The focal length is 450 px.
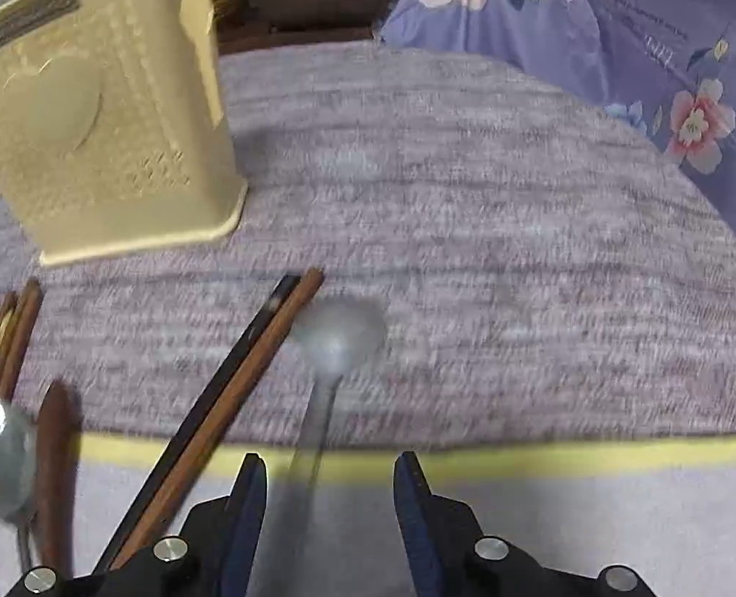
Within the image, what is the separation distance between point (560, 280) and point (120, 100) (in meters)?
0.207

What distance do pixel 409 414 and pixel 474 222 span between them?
0.114m

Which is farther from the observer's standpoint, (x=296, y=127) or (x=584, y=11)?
(x=584, y=11)

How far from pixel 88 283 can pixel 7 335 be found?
2.12 inches

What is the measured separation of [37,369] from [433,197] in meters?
0.220

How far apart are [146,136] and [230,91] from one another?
10.26 inches

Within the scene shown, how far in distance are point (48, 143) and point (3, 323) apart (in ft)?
0.327

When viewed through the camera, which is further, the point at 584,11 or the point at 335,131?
the point at 584,11

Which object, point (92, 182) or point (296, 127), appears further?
point (296, 127)

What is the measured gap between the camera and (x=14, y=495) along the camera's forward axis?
11.3cm

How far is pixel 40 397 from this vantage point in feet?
0.506

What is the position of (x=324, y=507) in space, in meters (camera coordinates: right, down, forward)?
(-0.013, 0.063, 0.125)

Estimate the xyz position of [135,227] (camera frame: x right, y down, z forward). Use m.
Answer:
(-0.121, -0.041, 0.211)

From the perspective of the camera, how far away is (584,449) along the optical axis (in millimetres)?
131

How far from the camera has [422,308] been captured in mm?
181

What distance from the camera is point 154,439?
0.465 ft

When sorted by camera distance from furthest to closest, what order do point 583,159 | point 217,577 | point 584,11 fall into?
point 584,11 → point 583,159 → point 217,577

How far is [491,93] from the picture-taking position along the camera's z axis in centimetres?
35.3

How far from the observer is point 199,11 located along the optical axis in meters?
0.162

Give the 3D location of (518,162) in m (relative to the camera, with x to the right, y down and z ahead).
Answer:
(0.096, -0.088, 0.264)

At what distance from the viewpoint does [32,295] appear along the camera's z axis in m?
0.195

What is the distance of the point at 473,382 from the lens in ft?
0.506

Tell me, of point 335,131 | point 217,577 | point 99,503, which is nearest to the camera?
point 217,577
